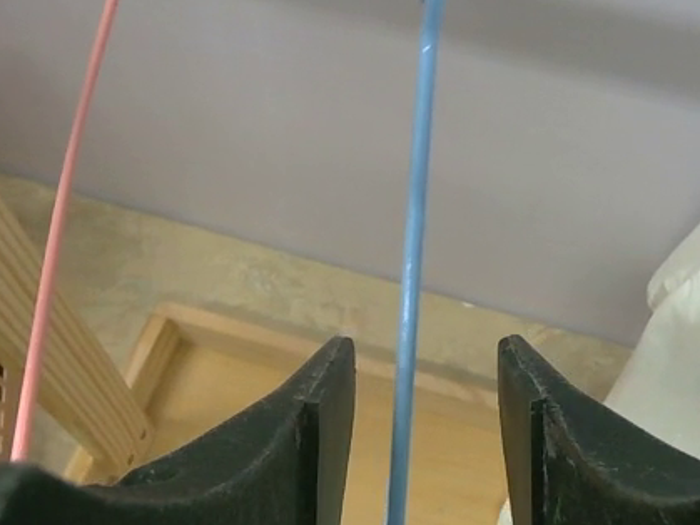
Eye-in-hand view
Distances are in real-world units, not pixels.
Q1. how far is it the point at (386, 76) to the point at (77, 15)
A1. Roughly 23.2 centimeters.

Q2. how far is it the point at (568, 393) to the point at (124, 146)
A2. Roughly 57.5 centimeters.

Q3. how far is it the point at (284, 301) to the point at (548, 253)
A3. Roughly 25.2 centimeters.

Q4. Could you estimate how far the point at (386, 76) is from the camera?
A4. Roughly 44.3 centimeters.

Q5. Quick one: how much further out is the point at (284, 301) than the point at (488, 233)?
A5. Roughly 9.4 centimeters.

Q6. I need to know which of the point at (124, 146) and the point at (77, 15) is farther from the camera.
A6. The point at (124, 146).

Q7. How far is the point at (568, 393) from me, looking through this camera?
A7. Roughly 10.1 centimeters.

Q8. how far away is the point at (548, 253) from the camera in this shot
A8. Roughly 53.4 centimeters.

